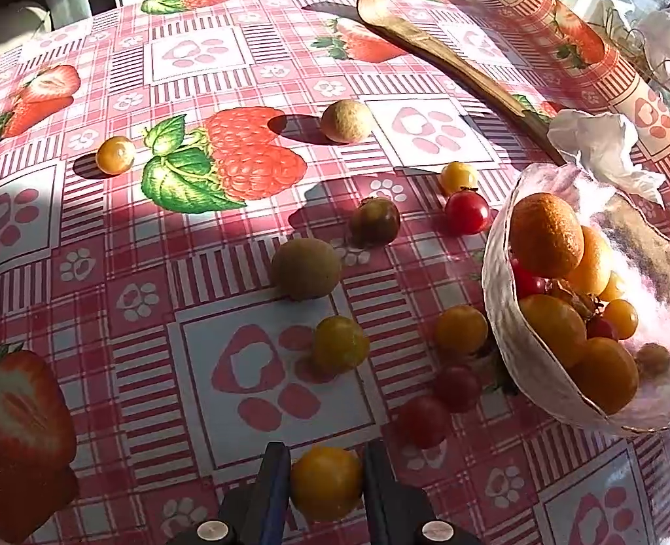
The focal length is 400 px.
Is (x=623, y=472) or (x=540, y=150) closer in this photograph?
(x=623, y=472)

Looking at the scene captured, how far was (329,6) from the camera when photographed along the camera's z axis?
0.321m

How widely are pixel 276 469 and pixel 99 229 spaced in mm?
152

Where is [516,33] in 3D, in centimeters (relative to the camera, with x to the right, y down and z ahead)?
(19.3, -27.0, 35.4)

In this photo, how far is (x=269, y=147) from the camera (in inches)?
8.51

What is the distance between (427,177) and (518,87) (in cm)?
16.9

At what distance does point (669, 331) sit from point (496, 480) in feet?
0.423

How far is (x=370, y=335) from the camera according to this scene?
0.559 feet

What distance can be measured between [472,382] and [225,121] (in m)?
0.193

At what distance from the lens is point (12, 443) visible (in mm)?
123

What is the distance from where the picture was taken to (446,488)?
5.58 inches

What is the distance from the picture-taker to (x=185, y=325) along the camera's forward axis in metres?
0.161

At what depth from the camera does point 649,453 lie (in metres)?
0.159

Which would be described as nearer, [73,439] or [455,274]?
[73,439]

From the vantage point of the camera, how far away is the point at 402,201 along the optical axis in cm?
20.9

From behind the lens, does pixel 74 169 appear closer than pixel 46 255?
No

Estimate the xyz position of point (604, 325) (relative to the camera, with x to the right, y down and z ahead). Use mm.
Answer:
(133, 20, 167)
